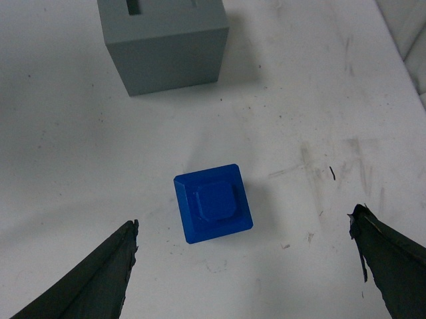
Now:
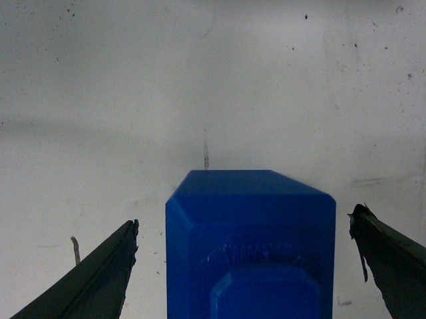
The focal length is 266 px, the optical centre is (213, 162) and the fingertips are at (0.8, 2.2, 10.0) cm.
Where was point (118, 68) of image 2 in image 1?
[129, 143]
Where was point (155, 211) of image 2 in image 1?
[163, 216]
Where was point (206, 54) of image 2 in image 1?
[174, 126]
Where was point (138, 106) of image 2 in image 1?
[143, 159]
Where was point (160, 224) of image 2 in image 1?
[167, 222]
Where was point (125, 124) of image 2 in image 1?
[138, 172]
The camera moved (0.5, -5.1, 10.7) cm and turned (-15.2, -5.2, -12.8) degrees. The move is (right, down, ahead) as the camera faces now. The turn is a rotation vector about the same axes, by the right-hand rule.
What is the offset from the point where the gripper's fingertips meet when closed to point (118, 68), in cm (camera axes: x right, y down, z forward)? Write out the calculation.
Same point in image 1: (129, 143)
Lens distortion: small
Without the rotation = (129, 143) rotated by (15.2, 5.2, 12.8) degrees = (165, 54)
Shift in x = 165 - 118 = 47 px
Pixels from centre = 165 - 213 = -48 px
Depth = (focal length * move right - pixels from centre * move ahead) / shift = (266 * 0.5 - (-48) * 10.7) / 47 = (133 - (-513.6)) / 47 = 646.6 / 47 = 13.8 cm
Right of the camera = (x - centre x) * depth / focal length = (118 - 213) * 13.8 / 266 = -4.9 cm
Down from the camera = (y - centre y) * depth / focal length = (68 - 162) * 13.8 / 266 = -4.9 cm
Offset = (right, down, depth) - fingertips = (-4.9, -4.9, 13.8) - (0.8, 2.2, 10.0) = (-5.7, -7.1, 3.8) cm
Between the fingers? no
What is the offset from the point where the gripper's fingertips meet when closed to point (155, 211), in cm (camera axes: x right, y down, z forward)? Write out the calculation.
Same point in image 1: (163, 216)
Lens distortion: small
Without the rotation = (163, 216) rotated by (15.2, 5.2, 12.8) degrees = (185, 136)
Shift in y = 136 - 211 = -75 px
Pixels from centre = 136 - 162 = -26 px
Depth = (focal length * move down - pixels from centre * move ahead) / shift = (266 * (-5.1) - (-26) * 10.7) / (-75) = (-1356.6 - (-278.2)) / (-75) = -1078.4 / (-75) = 14.4 cm
Right of the camera = (x - centre x) * depth / focal length = (155 - 213) * 14.4 / 266 = -3.1 cm
Down from the camera = (y - centre y) * depth / focal length = (211 - 162) * 14.4 / 266 = 2.7 cm
Offset = (right, down, depth) - fingertips = (-3.1, 2.7, 14.4) - (0.8, 2.2, 10.0) = (-3.9, 0.5, 4.4) cm
Between the fingers? no
